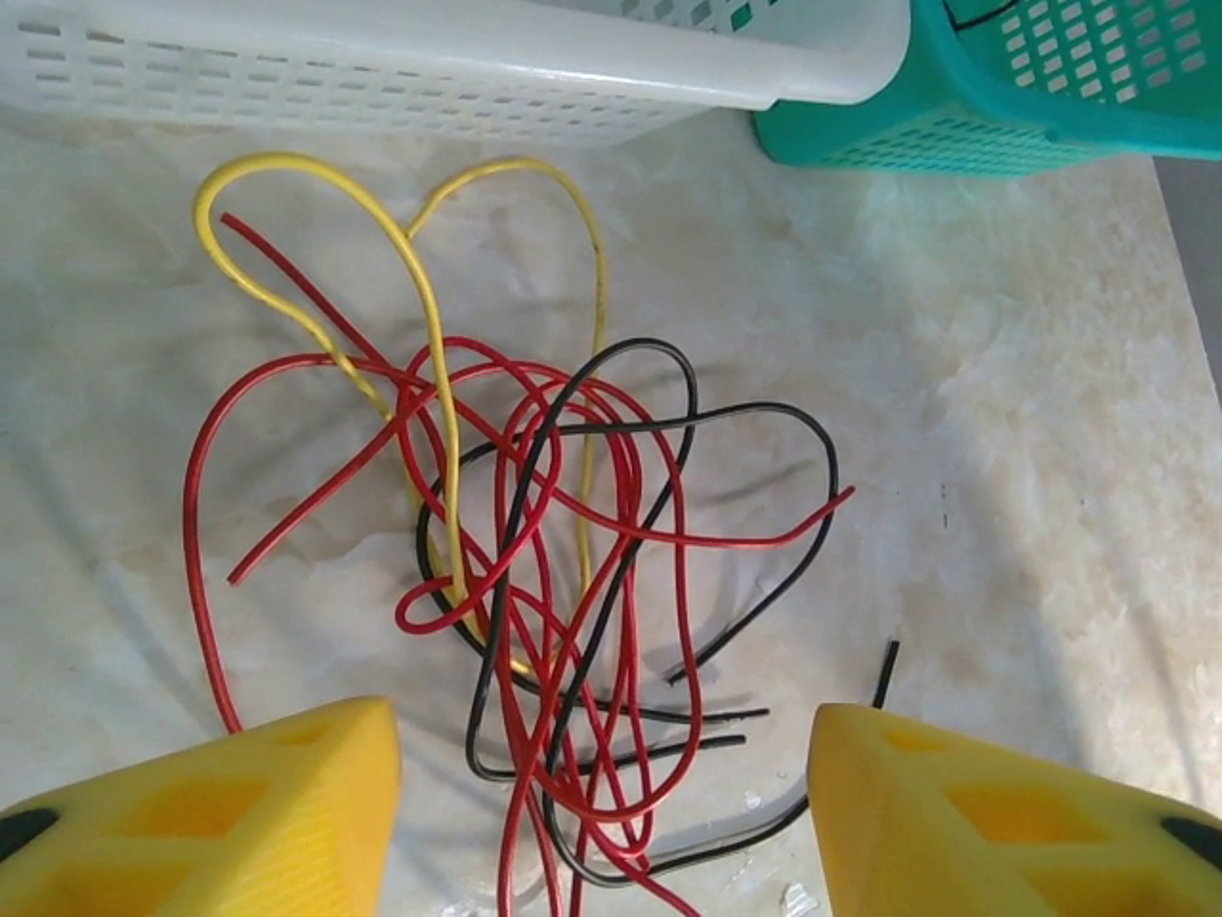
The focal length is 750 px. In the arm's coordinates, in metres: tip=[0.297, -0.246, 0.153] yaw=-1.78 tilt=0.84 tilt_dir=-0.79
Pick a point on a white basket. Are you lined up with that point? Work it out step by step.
White basket: at (562, 71)
Where the gripper would land, going straight down: (344, 678)
Error right in the picture ≈ 0.009 m
Error up in the picture ≈ 0.123 m
Picture right, in the arm's axes = (cos(yaw), sin(yaw)) = (cos(-1.78), sin(-1.78)) = (-0.208, -0.978)
Picture up, in the arm's axes = (-sin(yaw), cos(yaw)) = (0.978, -0.208)
Move = error right × picture right + error up × picture up = 0.009 × (-0.208, -0.978) + 0.123 × (0.978, -0.208) = (0.118, -0.034) m
Target = tip + move = (0.297, -0.246) + (0.118, -0.034) = (0.415, -0.280) m
Length of the move = √(0.118² + (-0.034)²) = 0.123 m
Lined up (within 0.02 m)? 0.123 ≥ 0.02, so no
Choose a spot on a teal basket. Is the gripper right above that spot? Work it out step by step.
Teal basket: at (1083, 113)
Where the gripper would land, going straight down: (344, 678)
Error right in the picture ≈ 0.205 m
Error up in the picture ≈ 0.187 m
Picture right, in the arm's axes = (cos(yaw), sin(yaw)) = (cos(-1.78), sin(-1.78)) = (-0.208, -0.978)
Picture up, in the arm's axes = (-sin(yaw), cos(yaw)) = (0.978, -0.208)
Move = error right × picture right + error up × picture up = 0.205 × (-0.208, -0.978) + 0.187 × (0.978, -0.208) = (0.140, -0.239) m
Target = tip + move = (0.297, -0.246) + (0.140, -0.239) = (0.437, -0.485) m
Length of the move = √(0.140² + (-0.239)²) = 0.277 m
Lined up (within 0.02 m)? 0.277 ≥ 0.02, so no
